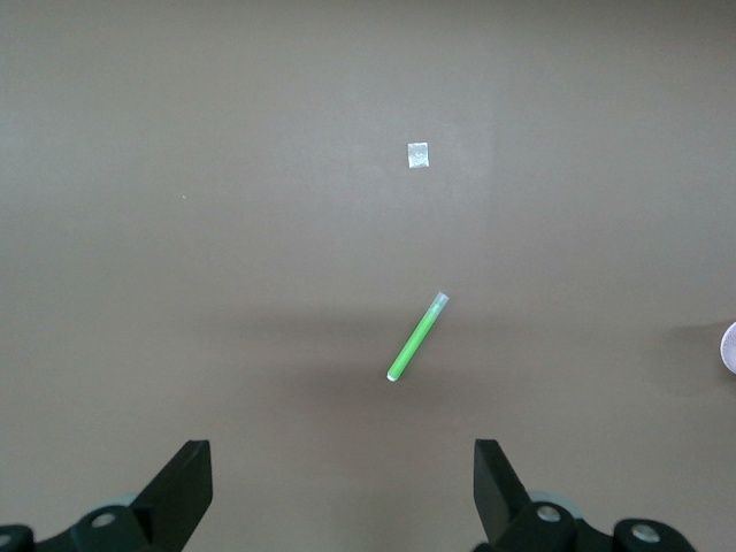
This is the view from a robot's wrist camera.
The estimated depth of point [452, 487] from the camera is 60 cm.
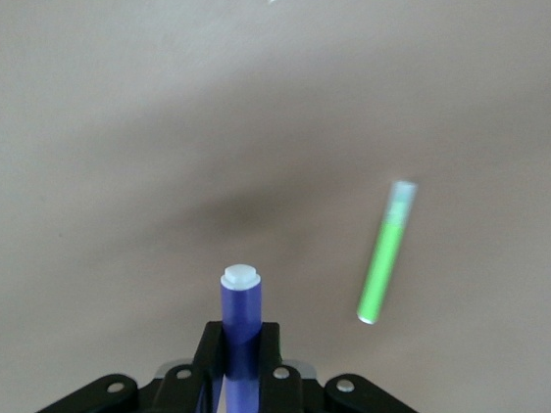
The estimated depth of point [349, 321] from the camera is 35 cm.
